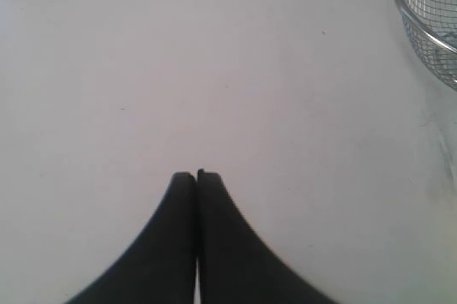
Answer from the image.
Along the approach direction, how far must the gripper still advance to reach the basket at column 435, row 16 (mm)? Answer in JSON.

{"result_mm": 307}

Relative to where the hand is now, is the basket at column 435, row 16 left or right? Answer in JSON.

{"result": "right"}

